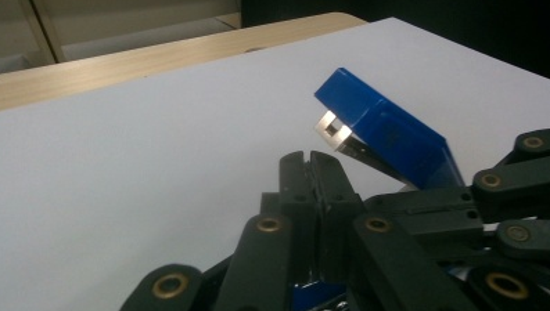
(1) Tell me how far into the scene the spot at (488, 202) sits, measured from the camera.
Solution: roughly 9.0 cm
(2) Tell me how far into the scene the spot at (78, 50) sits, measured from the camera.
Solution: roughly 119.9 cm
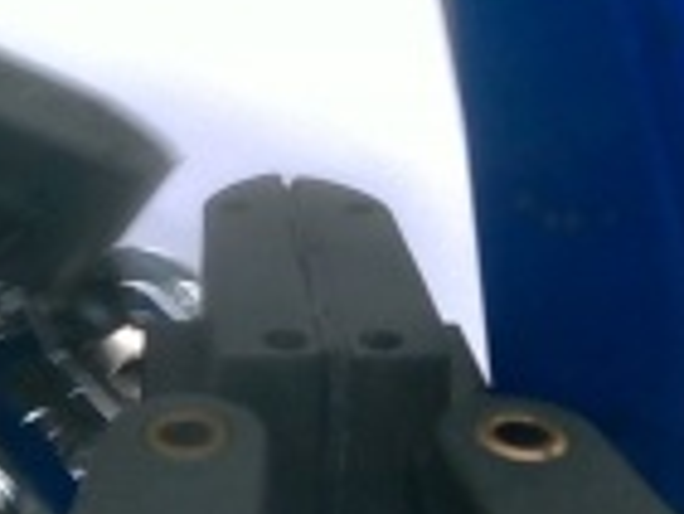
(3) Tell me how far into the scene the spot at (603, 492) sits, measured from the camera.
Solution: roughly 6.6 cm
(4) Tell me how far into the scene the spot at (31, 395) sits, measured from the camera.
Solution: roughly 13.8 cm
